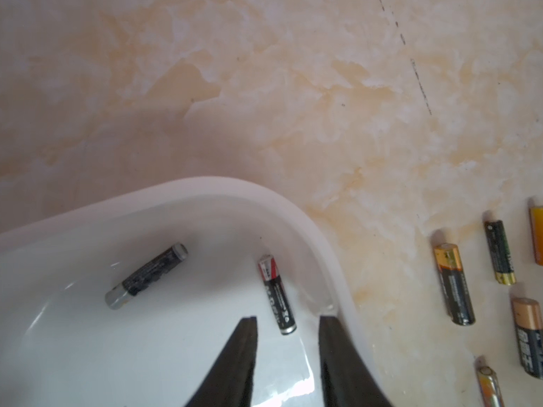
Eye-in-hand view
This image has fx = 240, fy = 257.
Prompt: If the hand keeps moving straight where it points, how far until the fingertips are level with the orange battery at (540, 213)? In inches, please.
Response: 3.7 inches.

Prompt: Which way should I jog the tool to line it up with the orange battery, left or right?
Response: Right, as far as I can tell.

